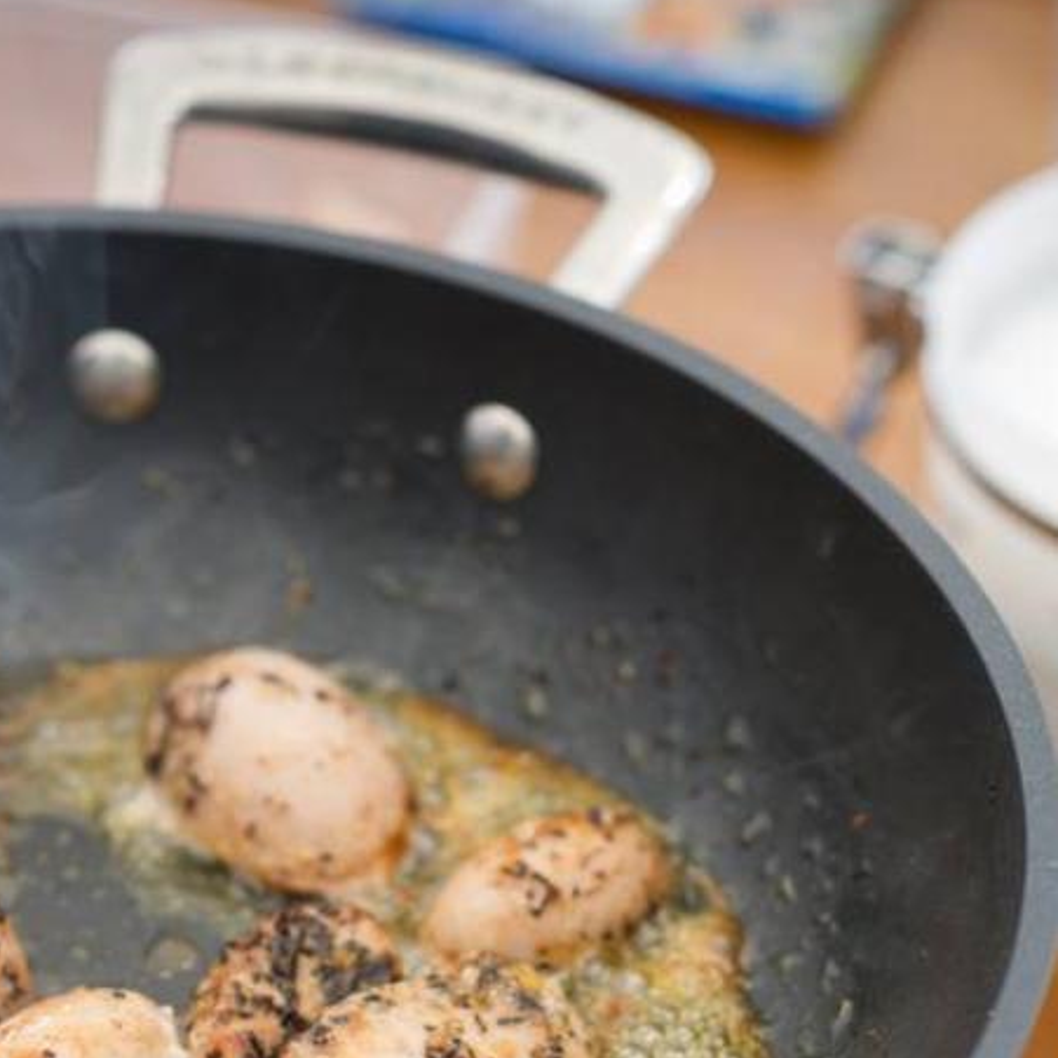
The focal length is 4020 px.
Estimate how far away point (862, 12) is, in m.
1.010
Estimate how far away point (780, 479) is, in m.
0.713
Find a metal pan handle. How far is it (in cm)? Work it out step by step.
Location: (407, 120)
Edge pixels: (111, 69), (707, 186)
Span in the image = √((707 - 111)² + (186 - 69)²) = 607 px
Real span ≈ 11.6 cm
Distance = focal length × real span / span in the image = 4020 × 11.6 / 607 = 76.8 cm
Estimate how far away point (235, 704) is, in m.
0.726
